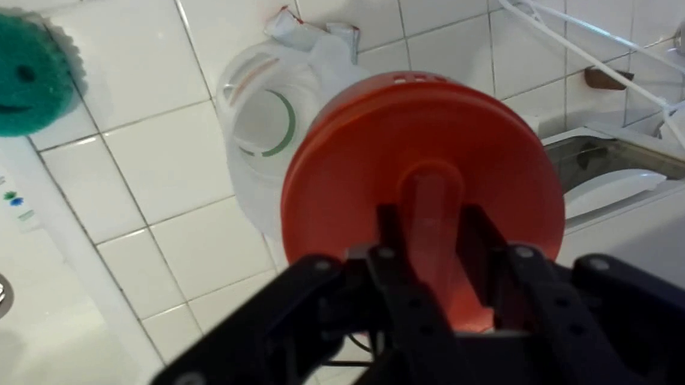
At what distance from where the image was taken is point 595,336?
0.281 feet

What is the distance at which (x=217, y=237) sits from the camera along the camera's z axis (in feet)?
1.689

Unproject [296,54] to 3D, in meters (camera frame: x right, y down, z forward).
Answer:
(-0.047, -0.142, 0.451)

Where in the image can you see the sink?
[57, 305]

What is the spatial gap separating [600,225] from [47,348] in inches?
31.40

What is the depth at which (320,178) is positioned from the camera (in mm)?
167

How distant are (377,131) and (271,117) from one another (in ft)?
1.082

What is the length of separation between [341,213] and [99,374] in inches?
29.84

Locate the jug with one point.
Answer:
(245,176)

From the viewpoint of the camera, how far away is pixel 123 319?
52.1 centimetres

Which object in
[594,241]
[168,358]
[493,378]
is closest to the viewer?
[493,378]

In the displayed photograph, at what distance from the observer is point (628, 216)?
1.380 ft

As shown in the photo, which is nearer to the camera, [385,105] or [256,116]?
[385,105]

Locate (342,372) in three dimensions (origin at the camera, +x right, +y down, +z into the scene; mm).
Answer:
(0, 278, 685)

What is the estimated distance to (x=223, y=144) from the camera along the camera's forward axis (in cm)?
47.4

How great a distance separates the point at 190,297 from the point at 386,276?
0.476 meters

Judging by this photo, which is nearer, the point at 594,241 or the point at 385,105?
the point at 385,105

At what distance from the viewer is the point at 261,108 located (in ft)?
1.529

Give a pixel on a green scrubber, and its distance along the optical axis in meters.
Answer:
[14,73], 0.362 meters

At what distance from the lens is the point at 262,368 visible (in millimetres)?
87
